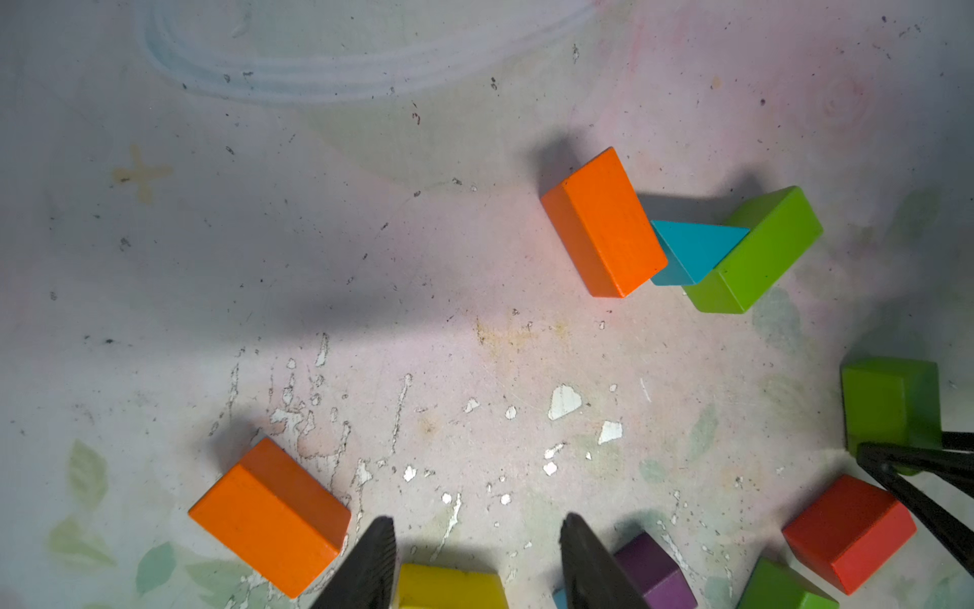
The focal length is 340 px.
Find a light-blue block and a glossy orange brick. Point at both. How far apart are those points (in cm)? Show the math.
Light-blue block: at (698, 246), depth ≈ 16.8 cm
Glossy orange brick: at (269, 510), depth ≈ 14.9 cm
Difference across the image ≈ 22.9 cm
Depth difference = 16.8 - 14.9 = 1.9 cm
Straight-line distance = √(difference across the image² + depth difference²) = √(22.9² + 1.9²) = 23.0 cm
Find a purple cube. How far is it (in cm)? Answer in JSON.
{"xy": [651, 569], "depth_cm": 19.2}
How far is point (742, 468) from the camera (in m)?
0.22
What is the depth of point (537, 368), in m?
0.19
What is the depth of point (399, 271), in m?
0.17
